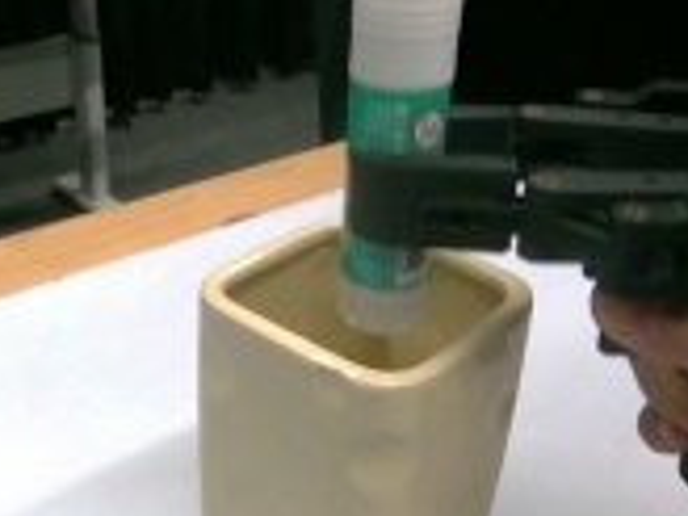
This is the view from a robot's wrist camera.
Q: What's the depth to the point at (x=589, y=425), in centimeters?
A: ~40 centimeters.
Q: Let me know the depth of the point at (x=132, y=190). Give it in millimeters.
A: ~2114 millimeters.
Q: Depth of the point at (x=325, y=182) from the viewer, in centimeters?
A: ~65 centimeters.
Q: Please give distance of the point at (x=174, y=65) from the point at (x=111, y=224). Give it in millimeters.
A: ~2093 millimeters.
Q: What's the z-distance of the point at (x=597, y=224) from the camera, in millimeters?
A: ~217 millimeters.
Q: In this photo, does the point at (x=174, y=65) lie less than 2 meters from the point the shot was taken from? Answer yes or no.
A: No.
